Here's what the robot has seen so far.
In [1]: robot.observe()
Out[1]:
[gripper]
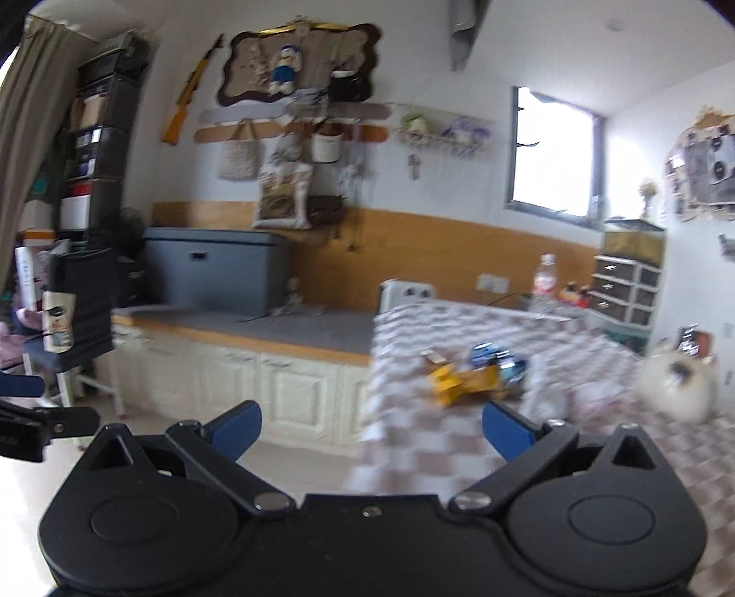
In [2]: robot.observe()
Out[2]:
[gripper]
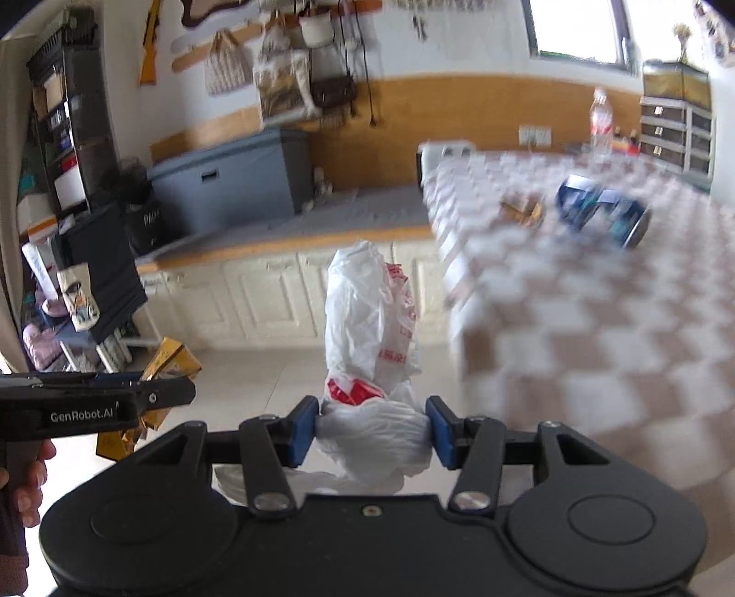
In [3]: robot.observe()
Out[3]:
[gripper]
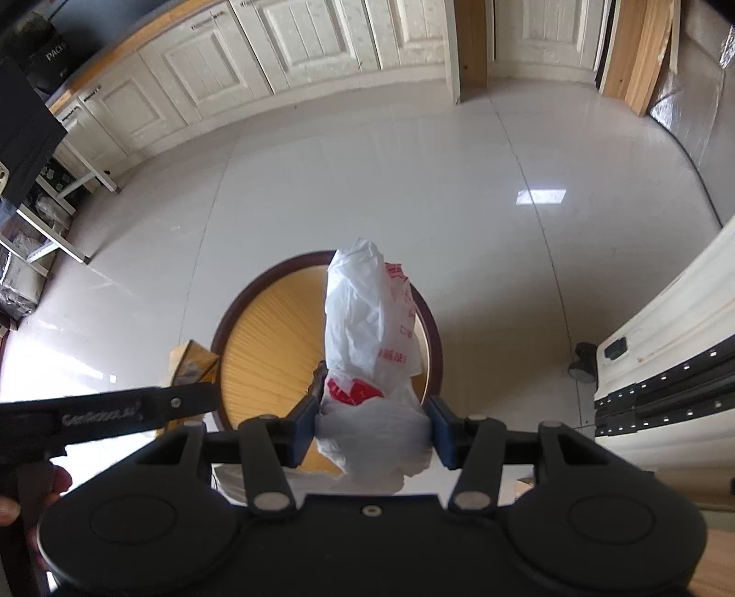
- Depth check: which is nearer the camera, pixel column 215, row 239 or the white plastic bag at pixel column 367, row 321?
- The white plastic bag at pixel column 367, row 321
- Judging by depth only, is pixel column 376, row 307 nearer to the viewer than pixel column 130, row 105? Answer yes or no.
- Yes
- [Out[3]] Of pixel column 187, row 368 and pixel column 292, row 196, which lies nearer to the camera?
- Pixel column 187, row 368
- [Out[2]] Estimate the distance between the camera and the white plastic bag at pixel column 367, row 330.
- 0.14 m
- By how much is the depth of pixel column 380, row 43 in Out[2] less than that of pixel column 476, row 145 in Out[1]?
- 0.38 m
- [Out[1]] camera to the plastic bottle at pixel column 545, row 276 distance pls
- 0.93 m
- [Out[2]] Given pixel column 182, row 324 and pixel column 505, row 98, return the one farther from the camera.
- Pixel column 182, row 324
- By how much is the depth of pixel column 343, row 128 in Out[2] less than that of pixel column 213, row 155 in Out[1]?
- 0.25 m
